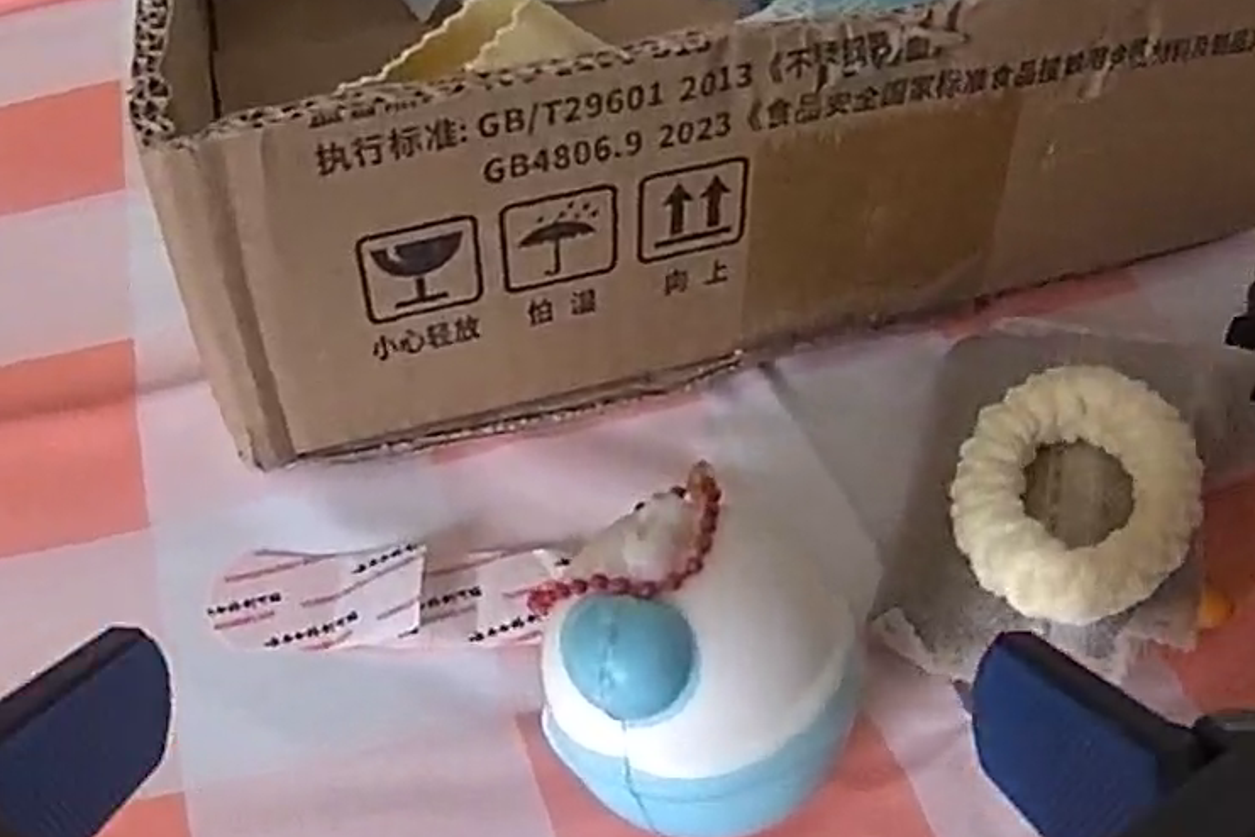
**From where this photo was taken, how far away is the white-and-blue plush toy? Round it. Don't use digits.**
sixteen centimetres

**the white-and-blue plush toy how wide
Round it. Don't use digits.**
four centimetres

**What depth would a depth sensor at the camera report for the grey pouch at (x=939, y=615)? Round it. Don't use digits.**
twenty centimetres

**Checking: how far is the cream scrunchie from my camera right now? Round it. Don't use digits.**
eighteen centimetres

